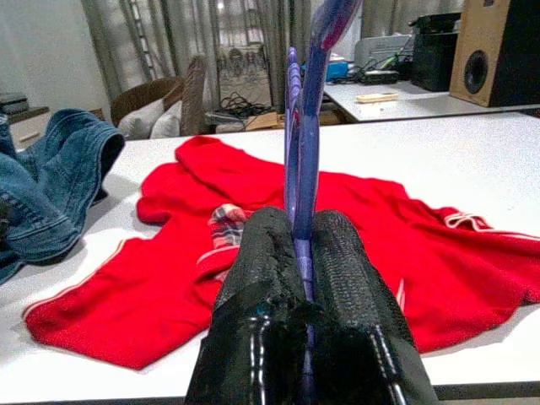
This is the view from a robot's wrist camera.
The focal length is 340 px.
1. From the camera's viewpoint, is the surface at (404, 105) closer in than the surface at (350, 231)?
A) No
B) Yes
A)
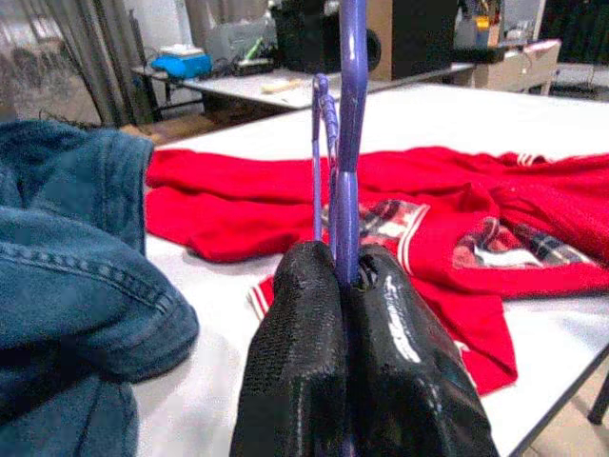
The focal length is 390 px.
2. From the camera's viewpoint, is the surface at (158, 362) closer in than the surface at (286, 178)?
A) Yes
B) No
A)
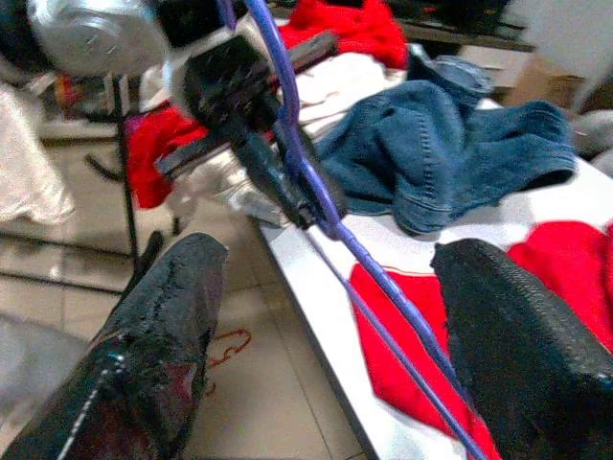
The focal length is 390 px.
3. From the camera's viewpoint, is the surface at (19, 54) closer in than the surface at (192, 94)?
A) Yes
B) No
B)
